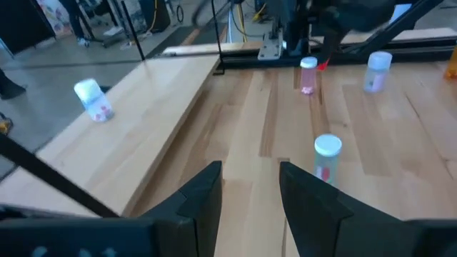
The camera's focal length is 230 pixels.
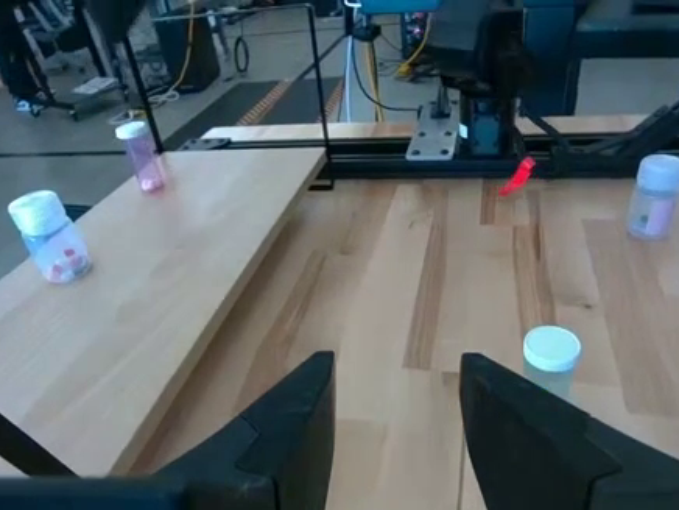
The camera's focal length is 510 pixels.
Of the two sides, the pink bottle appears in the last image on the left.
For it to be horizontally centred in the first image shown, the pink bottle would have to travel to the left.
